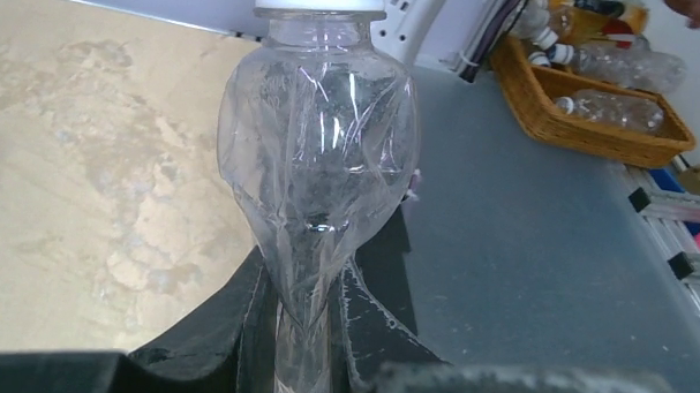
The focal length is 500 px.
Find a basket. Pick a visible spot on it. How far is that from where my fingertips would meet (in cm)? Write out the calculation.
Where the fingertips would meet: pixel (306, 257), depth ~ 14.8 cm
Basket: pixel (534, 85), depth ~ 74.6 cm
Ahead = object depth - fingertip depth = 74.6 - 14.8 = 59.8 cm
Right of the fingertips ~ 31.3 cm
Down from the fingertips ~ -15.8 cm
Total distance = sqrt(ahead**2 + right**2 + down**2) = sqrt(59.8**2 + 31.3**2 + (-15.8)**2) = 69.3 cm
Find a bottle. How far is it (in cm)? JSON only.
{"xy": [629, 112], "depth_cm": 80.3}
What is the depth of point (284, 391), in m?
0.126
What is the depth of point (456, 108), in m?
0.756
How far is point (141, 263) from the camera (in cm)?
44.0
